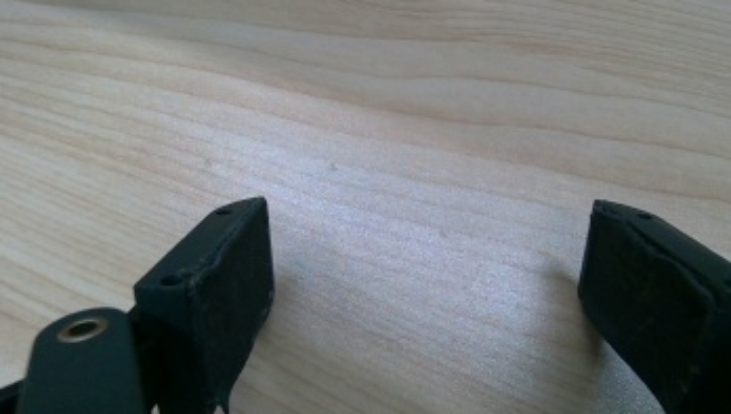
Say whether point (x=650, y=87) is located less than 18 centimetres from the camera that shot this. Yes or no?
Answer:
Yes.
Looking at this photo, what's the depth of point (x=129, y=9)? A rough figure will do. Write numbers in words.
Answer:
Fifteen centimetres.
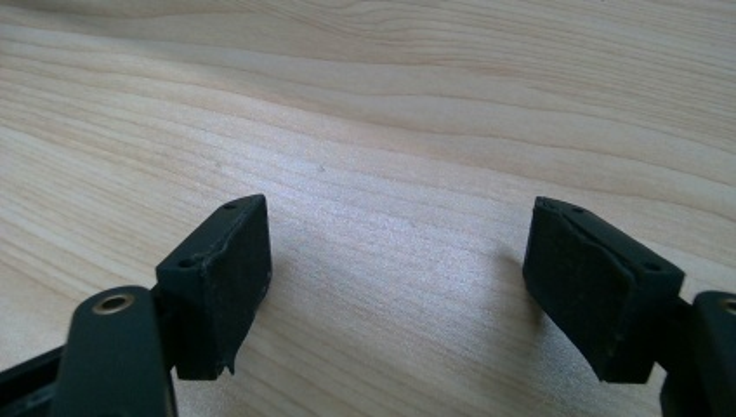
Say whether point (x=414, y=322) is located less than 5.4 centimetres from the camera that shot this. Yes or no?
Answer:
No.
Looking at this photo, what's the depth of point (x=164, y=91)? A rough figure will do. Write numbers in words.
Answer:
Fourteen centimetres.
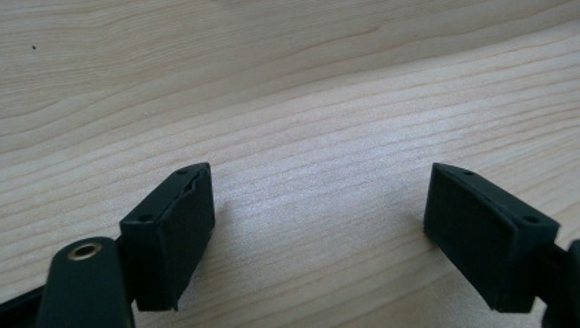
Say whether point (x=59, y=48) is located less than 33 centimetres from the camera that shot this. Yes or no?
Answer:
Yes.
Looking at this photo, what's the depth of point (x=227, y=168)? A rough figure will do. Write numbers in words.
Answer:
Eleven centimetres.
